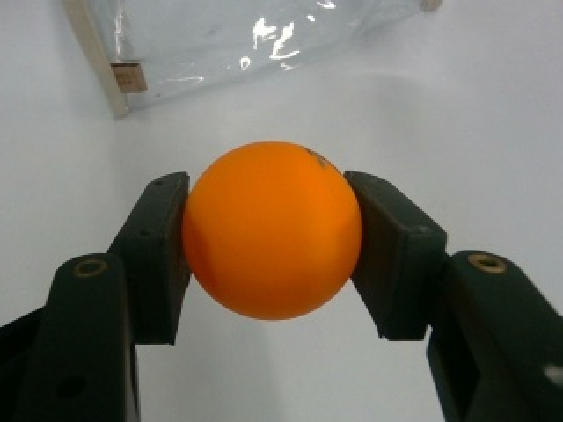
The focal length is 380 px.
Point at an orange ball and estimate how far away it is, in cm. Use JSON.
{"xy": [273, 227], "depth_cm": 8.3}
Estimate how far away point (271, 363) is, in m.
0.268
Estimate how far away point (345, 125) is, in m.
0.277
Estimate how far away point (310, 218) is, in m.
0.084
